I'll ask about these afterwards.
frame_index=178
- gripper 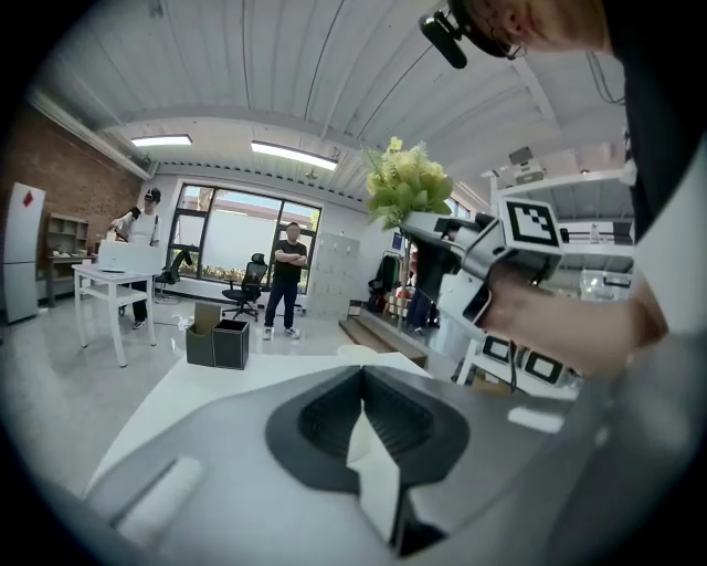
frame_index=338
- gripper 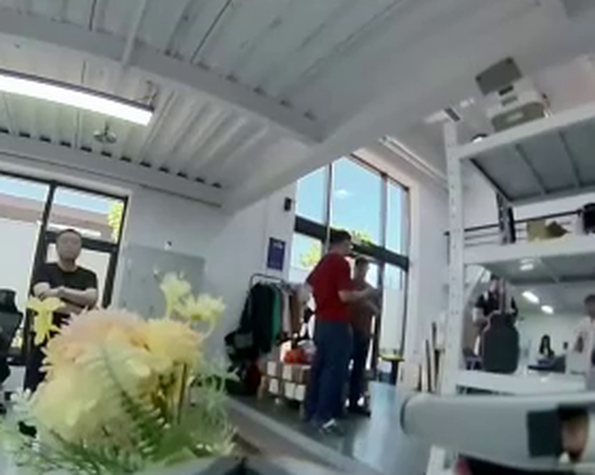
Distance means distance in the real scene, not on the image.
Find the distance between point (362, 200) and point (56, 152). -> From point (362, 200) to point (56, 152) it is 4.93m.
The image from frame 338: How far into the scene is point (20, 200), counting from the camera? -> The range from the camera to point (20, 200) is 2.93m.
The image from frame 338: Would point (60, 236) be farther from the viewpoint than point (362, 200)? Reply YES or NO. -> NO
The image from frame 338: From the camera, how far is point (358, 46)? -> The estimated depth of point (358, 46) from the camera is 2.01m.
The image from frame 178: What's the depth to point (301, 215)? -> In camera coordinates, point (301, 215) has a depth of 3.71m.
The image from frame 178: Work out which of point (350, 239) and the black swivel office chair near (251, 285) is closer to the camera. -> Of point (350, 239) and the black swivel office chair near (251, 285), the one in front from the camera's view is the black swivel office chair near (251, 285).
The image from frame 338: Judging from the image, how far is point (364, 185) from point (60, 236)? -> The 3D distance between point (364, 185) and point (60, 236) comes to 5.32m.
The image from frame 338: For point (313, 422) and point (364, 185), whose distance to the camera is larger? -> Ranking point (313, 422) and point (364, 185) by depth, the farther comes out as point (364, 185).
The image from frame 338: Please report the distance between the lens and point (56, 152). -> Along the camera's viewing axis, point (56, 152) is 2.99m out.
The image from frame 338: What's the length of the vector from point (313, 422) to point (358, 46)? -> The distance of point (313, 422) from point (358, 46) is about 2.85m.
